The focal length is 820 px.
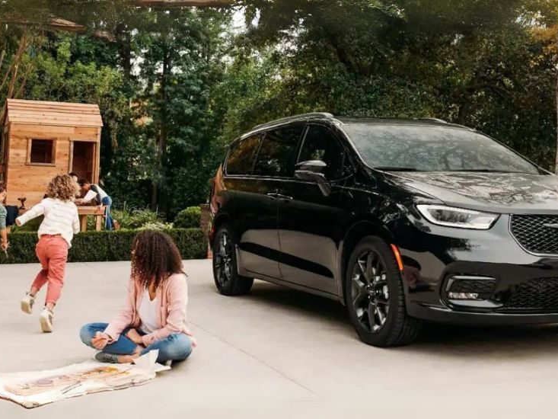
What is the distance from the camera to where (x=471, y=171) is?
22.7ft

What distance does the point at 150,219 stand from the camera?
74.7 ft

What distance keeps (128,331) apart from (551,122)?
16982 millimetres

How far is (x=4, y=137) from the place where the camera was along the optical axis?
2098 centimetres

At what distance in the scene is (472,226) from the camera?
5775 millimetres

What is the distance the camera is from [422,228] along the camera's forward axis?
5853 mm

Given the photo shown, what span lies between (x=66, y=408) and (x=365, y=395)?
173 cm

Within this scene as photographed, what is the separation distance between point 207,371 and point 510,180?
9.51 ft

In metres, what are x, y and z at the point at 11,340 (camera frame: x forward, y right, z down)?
(6.83, -2.22, 1.08)

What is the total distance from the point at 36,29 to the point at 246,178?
5361 millimetres

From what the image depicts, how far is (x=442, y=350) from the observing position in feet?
20.5

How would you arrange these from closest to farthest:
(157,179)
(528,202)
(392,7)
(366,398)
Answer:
1. (366,398)
2. (528,202)
3. (392,7)
4. (157,179)

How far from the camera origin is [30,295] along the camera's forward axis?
7798 millimetres

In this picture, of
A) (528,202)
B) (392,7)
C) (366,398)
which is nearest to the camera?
(366,398)

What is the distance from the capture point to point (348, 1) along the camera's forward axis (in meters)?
16.8

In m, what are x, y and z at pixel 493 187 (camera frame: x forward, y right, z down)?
(6.26, 1.65, -0.17)

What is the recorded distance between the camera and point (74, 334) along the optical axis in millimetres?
7140

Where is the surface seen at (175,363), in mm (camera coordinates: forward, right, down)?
(5815, -733, 1087)

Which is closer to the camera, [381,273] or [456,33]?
[381,273]

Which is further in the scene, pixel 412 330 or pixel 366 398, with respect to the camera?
pixel 412 330

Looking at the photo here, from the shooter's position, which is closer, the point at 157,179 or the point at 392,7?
the point at 392,7

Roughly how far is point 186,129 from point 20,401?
26999 millimetres

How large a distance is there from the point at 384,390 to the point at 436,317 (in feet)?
3.06
